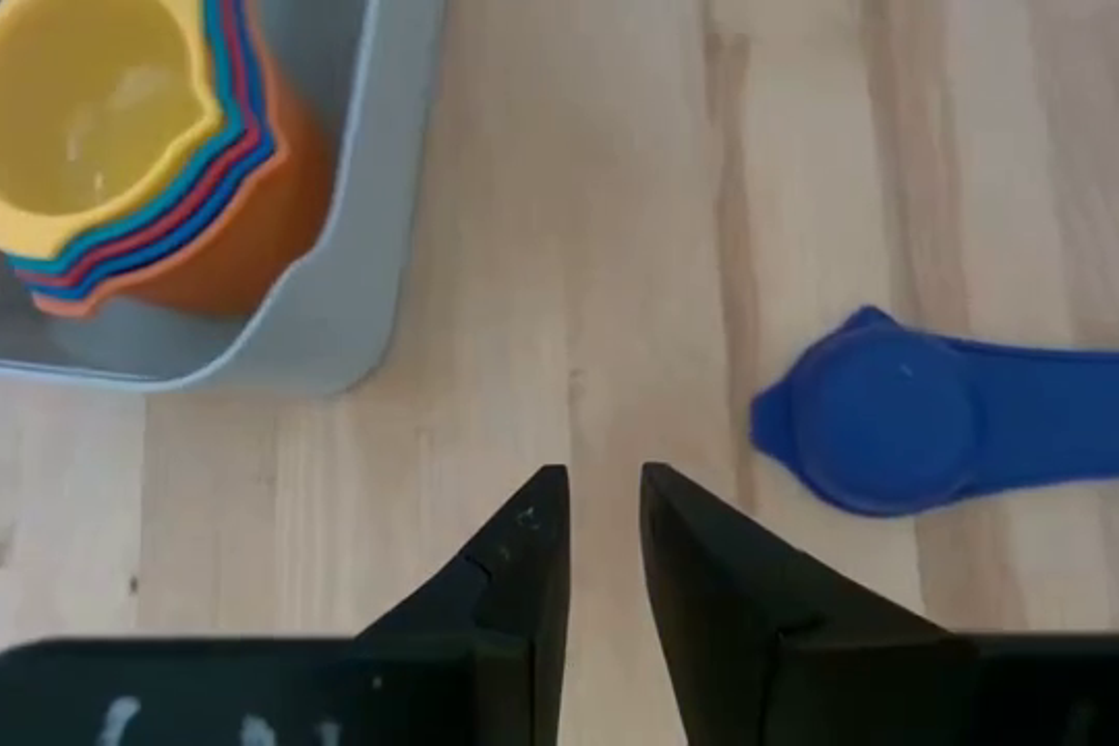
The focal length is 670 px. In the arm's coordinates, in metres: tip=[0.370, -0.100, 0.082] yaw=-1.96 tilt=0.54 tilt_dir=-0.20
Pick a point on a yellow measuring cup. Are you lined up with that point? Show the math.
Yellow measuring cup: at (85, 104)
Going straight down, the gripper lands at: (613, 498)
Error right in the picture ≈ -0.130 m
Error up in the picture ≈ 0.099 m
Picture right, in the arm's axes = (cos(yaw), sin(yaw)) = (cos(-1.96), sin(-1.96)) = (-0.379, -0.925)
Picture up, in the arm's axes = (-sin(yaw), cos(yaw)) = (0.925, -0.379)
Move = error right × picture right + error up × picture up = -0.130 × (-0.379, -0.925) + 0.099 × (0.925, -0.379) = (0.141, 0.083) m
Target = tip + move = (0.370, -0.100) + (0.141, 0.083) = (0.511, -0.017) m
Length of the move = √(0.141² + 0.083²) = 0.164 m
Lined up (within 0.02 m)? 0.164 ≥ 0.02, so no
